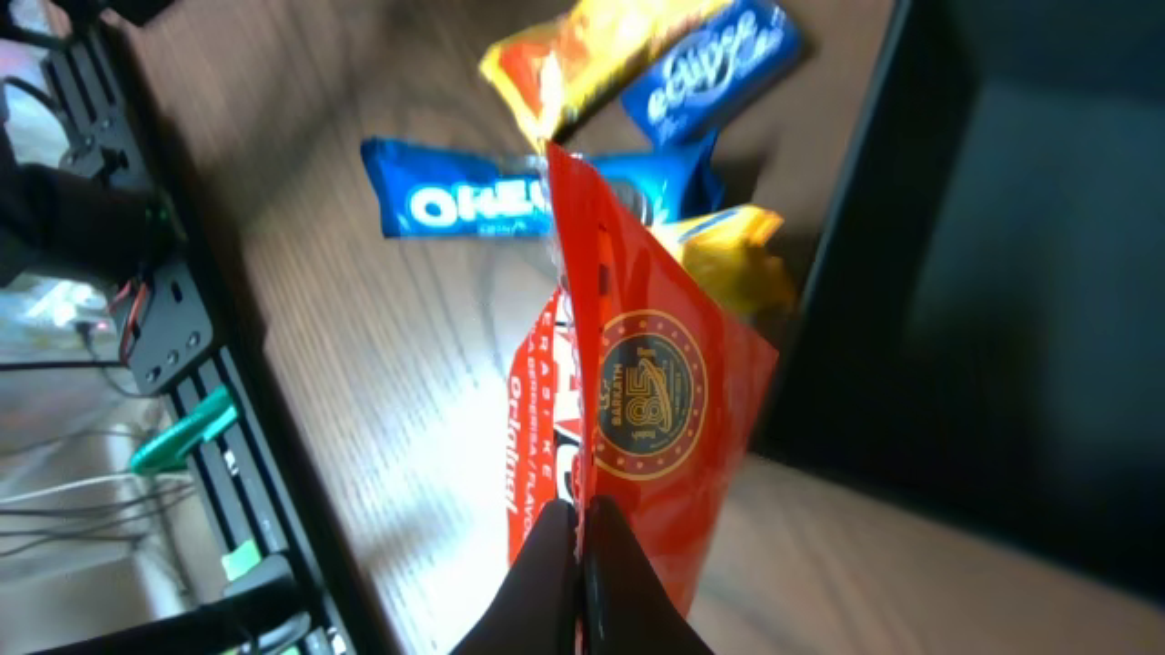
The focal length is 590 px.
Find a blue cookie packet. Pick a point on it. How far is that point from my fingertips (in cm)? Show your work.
Where the fingertips would meet: at (576, 541), depth ≈ 9.5 cm
Blue cookie packet: at (725, 60), depth ≈ 27.3 cm
Forward = object depth − fingertip depth = 27.3 − 9.5 = 17.8 cm
Right of the fingertips ≈ 6.9 cm
Down from the fingertips ≈ -15.7 cm
Straight-line distance = √(forward² + right² + down²) = √(17.8² + 6.9² + (-15.7)²) = 24.7 cm
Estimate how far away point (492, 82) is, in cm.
33.4
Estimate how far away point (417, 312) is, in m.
0.333
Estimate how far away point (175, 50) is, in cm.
42.6
